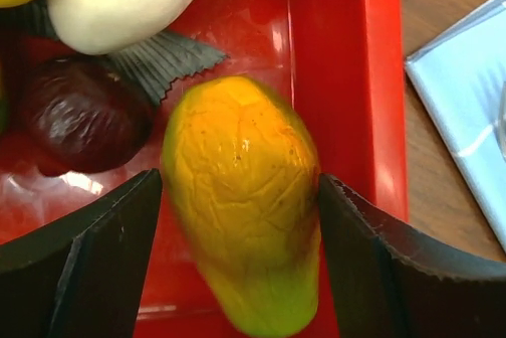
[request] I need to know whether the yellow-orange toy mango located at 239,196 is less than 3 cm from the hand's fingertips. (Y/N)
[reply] Y.
